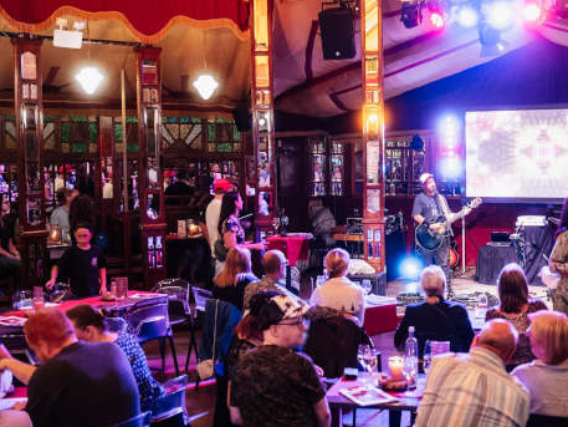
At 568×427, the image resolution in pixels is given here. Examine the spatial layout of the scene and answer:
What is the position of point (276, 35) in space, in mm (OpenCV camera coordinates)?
(-109, -2622, 11405)

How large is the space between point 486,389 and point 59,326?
6.38 feet

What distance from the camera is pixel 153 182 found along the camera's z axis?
11119 millimetres

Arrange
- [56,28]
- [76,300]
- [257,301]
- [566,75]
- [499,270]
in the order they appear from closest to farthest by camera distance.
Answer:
[257,301] → [76,300] → [56,28] → [499,270] → [566,75]

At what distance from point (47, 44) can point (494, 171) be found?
7520 millimetres

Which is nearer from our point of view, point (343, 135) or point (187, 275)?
point (187, 275)

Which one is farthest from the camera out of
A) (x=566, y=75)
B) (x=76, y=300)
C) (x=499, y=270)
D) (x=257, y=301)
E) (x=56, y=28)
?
(x=566, y=75)

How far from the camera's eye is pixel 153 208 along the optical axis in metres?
10.1

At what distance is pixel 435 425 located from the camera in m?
2.95

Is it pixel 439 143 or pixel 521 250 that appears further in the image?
pixel 439 143

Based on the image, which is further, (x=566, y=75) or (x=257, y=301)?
(x=566, y=75)

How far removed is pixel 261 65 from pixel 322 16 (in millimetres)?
1001

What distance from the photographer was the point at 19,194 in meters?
9.13

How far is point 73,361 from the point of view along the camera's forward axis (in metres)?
3.51

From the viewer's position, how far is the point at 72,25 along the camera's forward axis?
1073cm

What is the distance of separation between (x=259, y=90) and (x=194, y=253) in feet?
7.54

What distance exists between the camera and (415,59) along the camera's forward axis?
13.1 metres

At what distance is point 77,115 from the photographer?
12796 mm

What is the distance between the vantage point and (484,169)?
13.4 m

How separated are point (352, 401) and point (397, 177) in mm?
11155

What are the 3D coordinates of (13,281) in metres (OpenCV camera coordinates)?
(-3.23, 0.81, 9.65)

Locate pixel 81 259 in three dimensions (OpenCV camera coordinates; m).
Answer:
(-1.71, 0.38, 6.77)

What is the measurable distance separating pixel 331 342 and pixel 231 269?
100 cm
